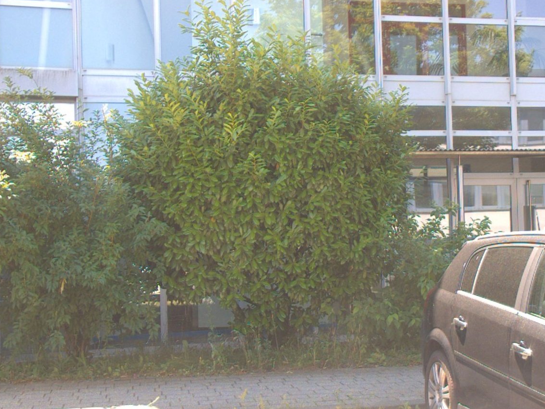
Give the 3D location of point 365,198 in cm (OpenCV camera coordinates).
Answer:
(103, -6, 852)

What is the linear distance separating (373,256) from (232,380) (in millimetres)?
2097

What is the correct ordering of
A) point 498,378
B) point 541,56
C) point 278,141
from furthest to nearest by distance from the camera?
point 541,56 > point 278,141 > point 498,378

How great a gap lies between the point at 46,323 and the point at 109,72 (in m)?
5.18

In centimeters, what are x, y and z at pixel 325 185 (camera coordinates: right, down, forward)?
(58, -20, 833)

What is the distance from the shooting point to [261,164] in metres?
8.21

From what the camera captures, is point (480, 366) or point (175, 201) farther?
point (175, 201)

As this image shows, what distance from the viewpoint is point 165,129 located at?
8.40 m

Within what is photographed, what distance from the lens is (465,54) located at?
17951 mm

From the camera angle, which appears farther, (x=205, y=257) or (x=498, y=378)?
(x=205, y=257)

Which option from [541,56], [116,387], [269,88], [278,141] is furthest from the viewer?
[541,56]

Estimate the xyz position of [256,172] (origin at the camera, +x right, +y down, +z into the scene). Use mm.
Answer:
(-158, -311, 8019)

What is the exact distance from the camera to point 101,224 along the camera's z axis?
8077 mm

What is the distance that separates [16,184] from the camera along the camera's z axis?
7.49 meters

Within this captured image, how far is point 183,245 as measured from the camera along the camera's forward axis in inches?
325

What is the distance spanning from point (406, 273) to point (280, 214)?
179 centimetres

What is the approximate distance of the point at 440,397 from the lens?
581 centimetres

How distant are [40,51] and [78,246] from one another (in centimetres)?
526

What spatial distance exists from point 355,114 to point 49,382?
4.17 metres

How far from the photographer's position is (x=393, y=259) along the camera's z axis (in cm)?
940

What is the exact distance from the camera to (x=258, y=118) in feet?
27.3

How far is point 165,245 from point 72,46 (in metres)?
5.11

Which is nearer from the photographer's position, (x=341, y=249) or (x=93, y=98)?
(x=341, y=249)
